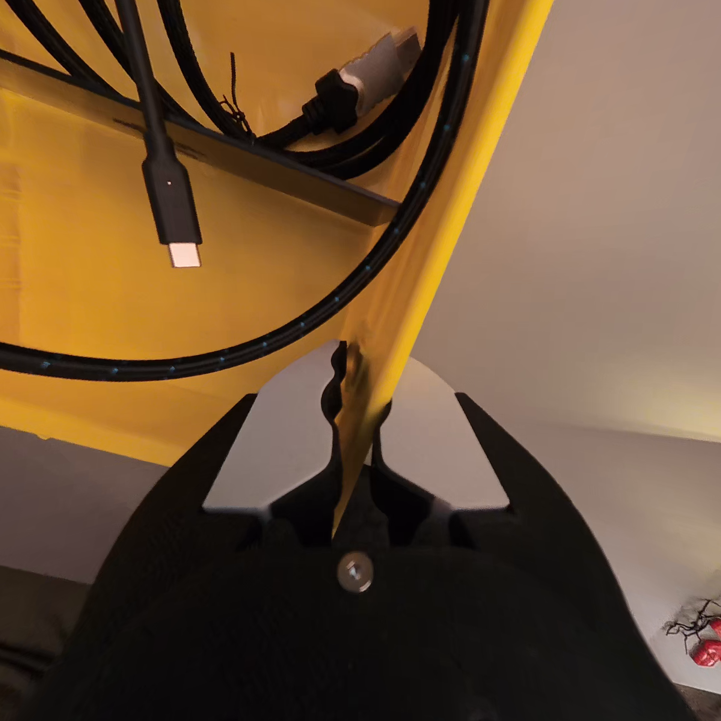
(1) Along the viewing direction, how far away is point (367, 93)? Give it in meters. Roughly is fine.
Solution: ~0.13m
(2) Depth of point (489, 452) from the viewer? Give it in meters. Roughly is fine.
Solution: ~0.08m
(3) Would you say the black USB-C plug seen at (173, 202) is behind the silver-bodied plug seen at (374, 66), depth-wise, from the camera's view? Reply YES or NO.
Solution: NO
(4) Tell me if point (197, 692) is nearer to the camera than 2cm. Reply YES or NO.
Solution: NO
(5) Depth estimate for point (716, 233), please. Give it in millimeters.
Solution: ~175mm
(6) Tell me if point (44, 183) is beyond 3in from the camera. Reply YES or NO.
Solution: YES
